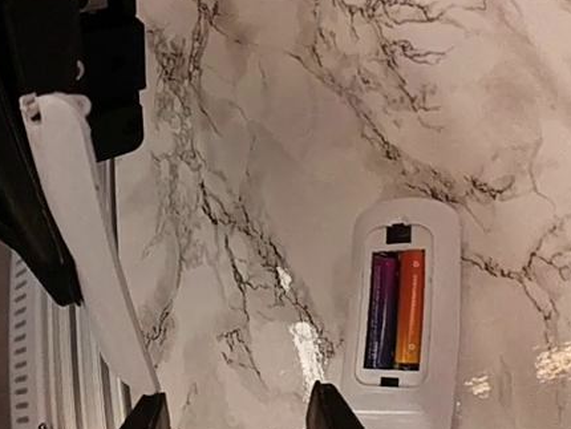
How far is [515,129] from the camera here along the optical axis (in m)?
0.18

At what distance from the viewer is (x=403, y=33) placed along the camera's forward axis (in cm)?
22.7

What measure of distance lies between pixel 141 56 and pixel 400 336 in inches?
5.44

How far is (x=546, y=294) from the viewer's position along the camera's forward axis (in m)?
0.16

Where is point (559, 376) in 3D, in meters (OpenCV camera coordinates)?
(0.105, 0.062, 0.146)

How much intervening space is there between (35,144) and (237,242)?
0.17 metres

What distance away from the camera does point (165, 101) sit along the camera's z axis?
0.30 meters

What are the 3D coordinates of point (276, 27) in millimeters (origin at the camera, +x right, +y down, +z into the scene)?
(-4, -118, 274)

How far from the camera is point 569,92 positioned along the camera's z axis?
0.17 m

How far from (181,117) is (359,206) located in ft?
0.47

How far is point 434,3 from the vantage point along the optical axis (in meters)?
0.22

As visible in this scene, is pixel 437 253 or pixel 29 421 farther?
pixel 29 421

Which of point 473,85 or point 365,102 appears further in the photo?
point 365,102

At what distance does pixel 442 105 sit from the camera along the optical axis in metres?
0.20

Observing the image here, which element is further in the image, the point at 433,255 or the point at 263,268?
the point at 263,268

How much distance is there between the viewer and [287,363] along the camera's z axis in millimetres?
201

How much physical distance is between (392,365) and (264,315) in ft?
0.24

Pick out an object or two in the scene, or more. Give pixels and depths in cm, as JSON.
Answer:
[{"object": "remote", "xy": [405, 421], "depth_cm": 15.0}]
